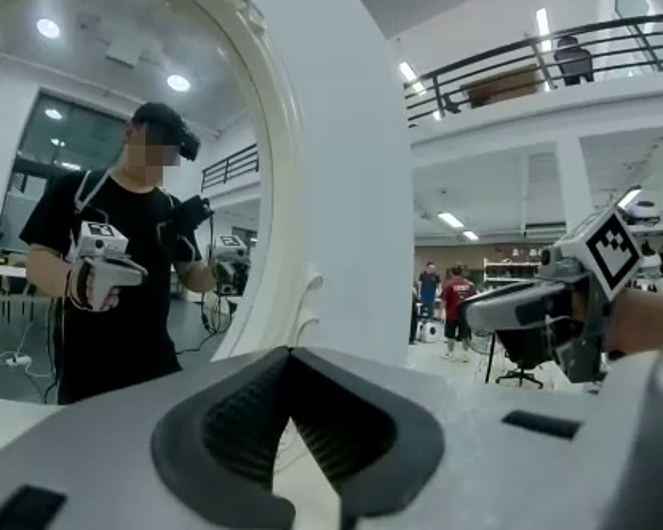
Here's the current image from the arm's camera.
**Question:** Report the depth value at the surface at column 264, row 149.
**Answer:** 11.7 inches from the camera.

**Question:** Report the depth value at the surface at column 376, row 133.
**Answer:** 22.4 inches from the camera.

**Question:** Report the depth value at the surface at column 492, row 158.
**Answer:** 94.7 inches from the camera.

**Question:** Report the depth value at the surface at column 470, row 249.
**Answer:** 241.3 inches from the camera.

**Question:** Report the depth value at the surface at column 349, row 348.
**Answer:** 19.4 inches from the camera.

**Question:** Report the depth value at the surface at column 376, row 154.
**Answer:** 22.3 inches from the camera.

